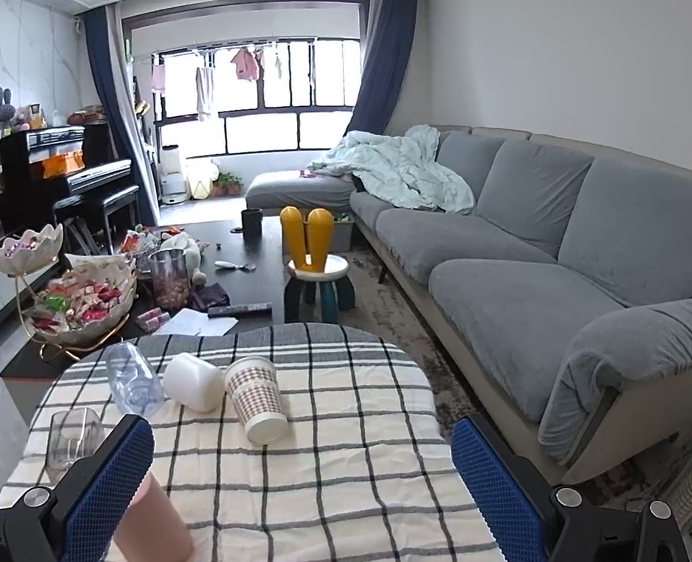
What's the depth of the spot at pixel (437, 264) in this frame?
128.7 centimeters
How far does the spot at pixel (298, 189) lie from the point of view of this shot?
243.7 centimeters
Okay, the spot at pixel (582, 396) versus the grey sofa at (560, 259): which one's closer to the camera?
The spot at pixel (582, 396)
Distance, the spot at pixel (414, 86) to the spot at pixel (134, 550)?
358.7 centimeters
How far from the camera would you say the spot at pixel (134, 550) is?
21.3 centimeters
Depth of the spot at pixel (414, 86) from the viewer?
307.8 centimeters
